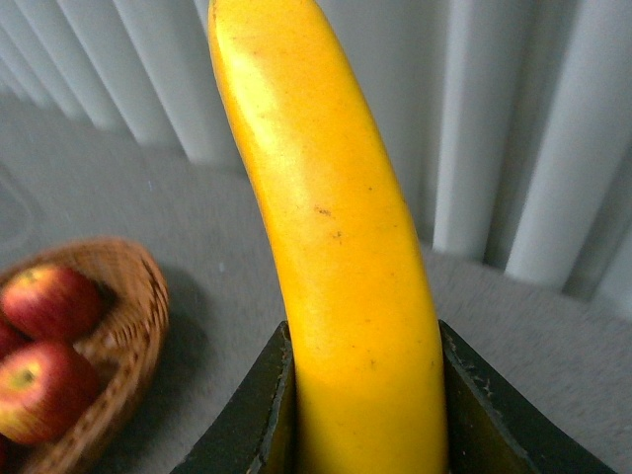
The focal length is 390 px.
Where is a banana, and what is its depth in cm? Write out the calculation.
Position in the image: (336, 257)
Opposite edges: (271, 248), (410, 219)
Apparent size = √((410 - 271)² + (248 - 219)²) = 142 px
Real size ≈ 3.0 cm
Distance = focal length × real size / apparent size = 390 × 3.0 / 142 = 8.2 cm
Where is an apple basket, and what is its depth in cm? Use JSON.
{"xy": [119, 327], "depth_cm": 38.4}
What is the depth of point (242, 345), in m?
0.367
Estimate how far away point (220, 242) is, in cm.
47.2
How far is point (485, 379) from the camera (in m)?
0.073
